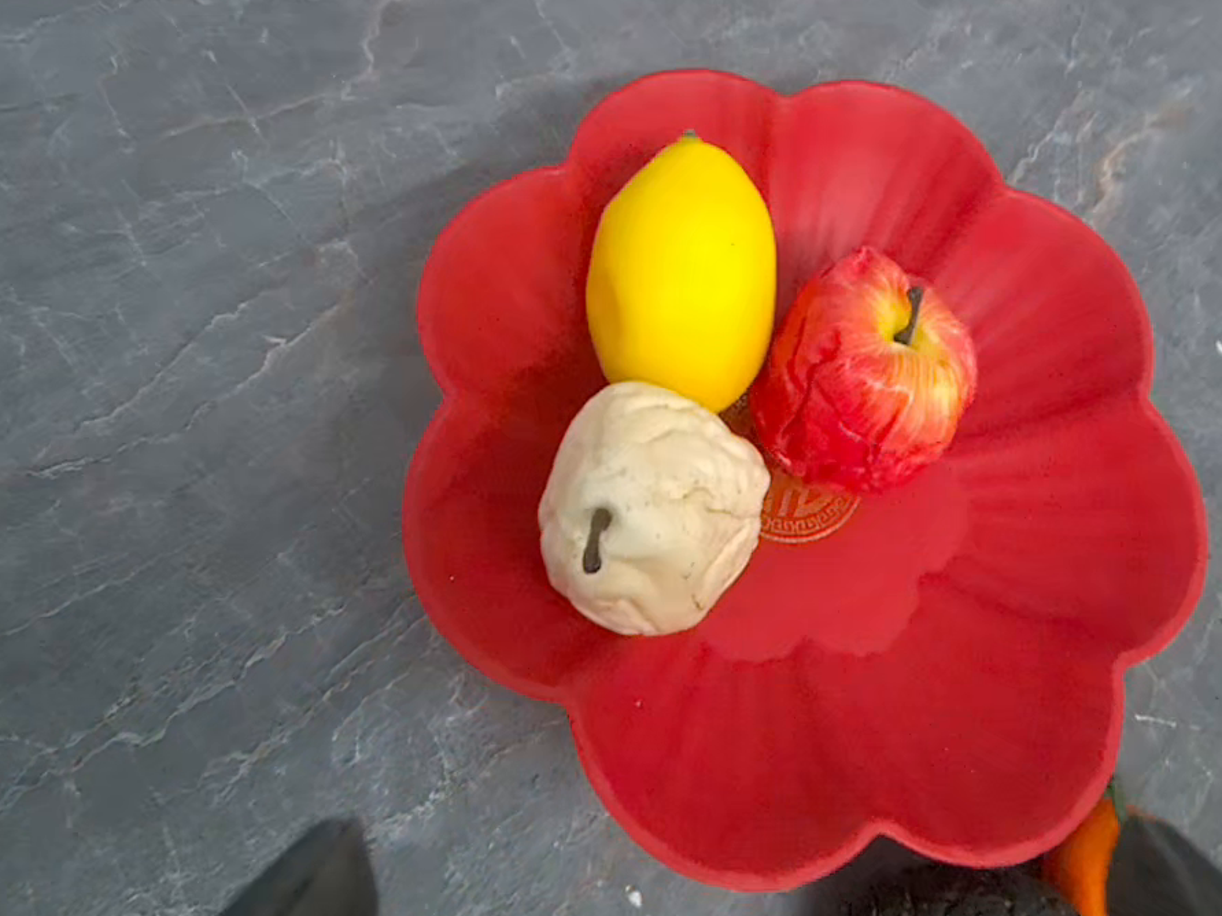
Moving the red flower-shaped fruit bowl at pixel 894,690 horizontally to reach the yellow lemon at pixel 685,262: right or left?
left
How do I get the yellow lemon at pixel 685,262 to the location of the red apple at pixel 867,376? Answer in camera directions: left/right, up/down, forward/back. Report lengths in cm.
right by 5.5; down by 3.2; back by 0.8
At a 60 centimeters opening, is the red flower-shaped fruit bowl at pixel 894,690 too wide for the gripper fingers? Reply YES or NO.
NO.
